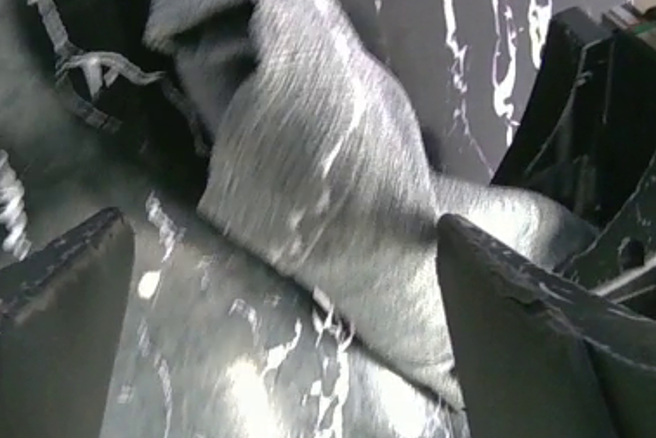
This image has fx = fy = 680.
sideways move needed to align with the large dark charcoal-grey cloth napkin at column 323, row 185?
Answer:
right: 0.8 centimetres
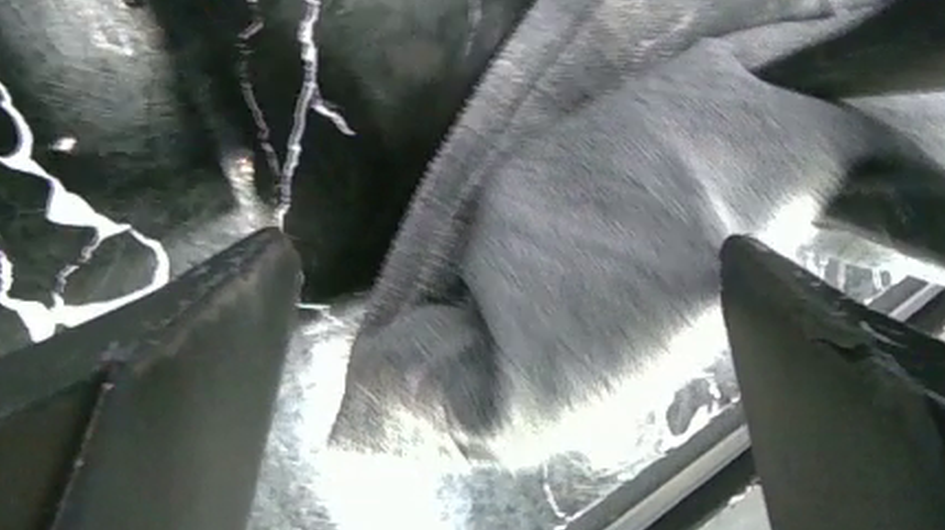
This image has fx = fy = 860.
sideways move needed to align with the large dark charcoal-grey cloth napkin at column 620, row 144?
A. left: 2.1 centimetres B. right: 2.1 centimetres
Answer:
B
